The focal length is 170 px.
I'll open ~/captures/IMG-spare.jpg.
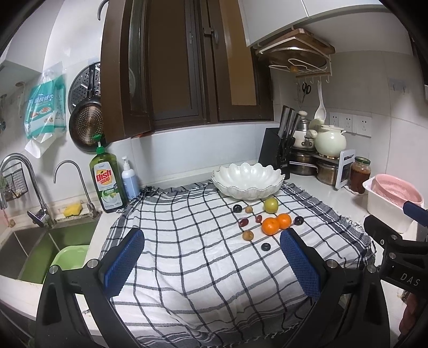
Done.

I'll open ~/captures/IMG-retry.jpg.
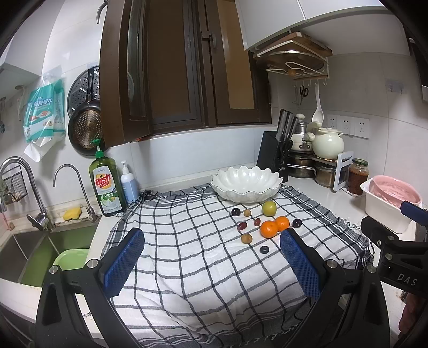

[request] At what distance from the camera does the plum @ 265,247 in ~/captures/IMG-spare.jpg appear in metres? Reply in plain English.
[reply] Relative to the camera, the plum @ 265,247 in ~/captures/IMG-spare.jpg sits at a depth of 0.342 m.
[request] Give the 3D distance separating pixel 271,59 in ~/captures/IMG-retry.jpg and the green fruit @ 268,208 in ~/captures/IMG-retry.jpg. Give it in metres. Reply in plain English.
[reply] The distance separating pixel 271,59 in ~/captures/IMG-retry.jpg and the green fruit @ 268,208 in ~/captures/IMG-retry.jpg is roughly 0.629 m.
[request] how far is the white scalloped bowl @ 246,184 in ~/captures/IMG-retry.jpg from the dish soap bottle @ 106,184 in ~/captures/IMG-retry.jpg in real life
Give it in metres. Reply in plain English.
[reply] The direct distance between the dish soap bottle @ 106,184 in ~/captures/IMG-retry.jpg and the white scalloped bowl @ 246,184 in ~/captures/IMG-retry.jpg works out to 0.568 m.
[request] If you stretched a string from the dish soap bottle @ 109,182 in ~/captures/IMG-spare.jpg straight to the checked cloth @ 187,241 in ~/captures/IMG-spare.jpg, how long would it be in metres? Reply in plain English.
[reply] The direct distance between the dish soap bottle @ 109,182 in ~/captures/IMG-spare.jpg and the checked cloth @ 187,241 in ~/captures/IMG-spare.jpg works out to 0.363 m.
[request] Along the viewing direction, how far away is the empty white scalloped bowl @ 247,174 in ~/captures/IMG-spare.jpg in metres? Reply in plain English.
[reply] The empty white scalloped bowl @ 247,174 in ~/captures/IMG-spare.jpg lies at roughly 0.731 m from the camera.
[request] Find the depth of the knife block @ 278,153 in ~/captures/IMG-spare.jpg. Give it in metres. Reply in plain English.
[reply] Measured from the camera, the knife block @ 278,153 in ~/captures/IMG-spare.jpg is 0.655 m away.
